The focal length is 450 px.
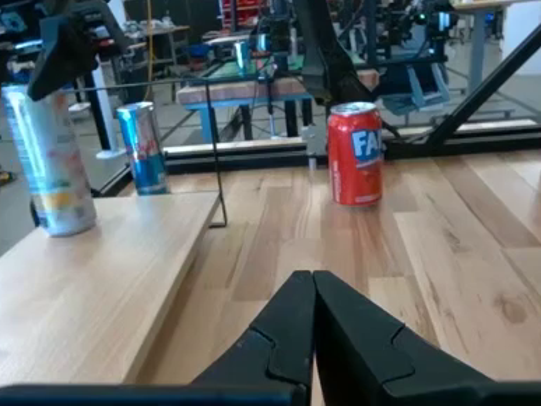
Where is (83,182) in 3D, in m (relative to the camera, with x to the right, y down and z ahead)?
(-0.198, -0.021, 0.480)

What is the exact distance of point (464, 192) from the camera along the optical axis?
0.590m

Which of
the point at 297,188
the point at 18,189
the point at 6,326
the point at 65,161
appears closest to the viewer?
the point at 6,326

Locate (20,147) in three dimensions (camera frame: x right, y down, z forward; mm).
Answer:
(-248, -55, 449)

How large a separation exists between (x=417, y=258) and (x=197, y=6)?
4235 millimetres

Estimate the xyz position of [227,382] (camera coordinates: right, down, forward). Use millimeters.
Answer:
(-5, 23, 57)

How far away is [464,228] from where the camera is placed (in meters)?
0.500

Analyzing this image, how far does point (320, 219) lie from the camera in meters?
0.564

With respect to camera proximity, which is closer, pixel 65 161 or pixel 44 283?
pixel 44 283

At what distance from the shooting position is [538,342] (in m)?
0.326

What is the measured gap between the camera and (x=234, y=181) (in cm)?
73.1

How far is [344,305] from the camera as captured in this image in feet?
0.276

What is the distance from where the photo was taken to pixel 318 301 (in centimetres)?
8.7

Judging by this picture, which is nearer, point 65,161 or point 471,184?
point 65,161

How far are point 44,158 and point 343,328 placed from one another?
0.444 metres

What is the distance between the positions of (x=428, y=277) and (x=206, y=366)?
0.715 feet

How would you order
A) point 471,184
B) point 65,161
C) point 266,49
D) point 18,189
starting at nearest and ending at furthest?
1. point 65,161
2. point 471,184
3. point 266,49
4. point 18,189

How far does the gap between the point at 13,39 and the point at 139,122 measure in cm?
22.0

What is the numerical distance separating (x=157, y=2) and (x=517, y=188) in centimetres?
424.4

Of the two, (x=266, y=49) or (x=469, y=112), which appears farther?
(x=266, y=49)

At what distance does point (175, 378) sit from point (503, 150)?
0.634 meters

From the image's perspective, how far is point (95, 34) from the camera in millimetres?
445

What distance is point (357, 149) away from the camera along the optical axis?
1.770 ft
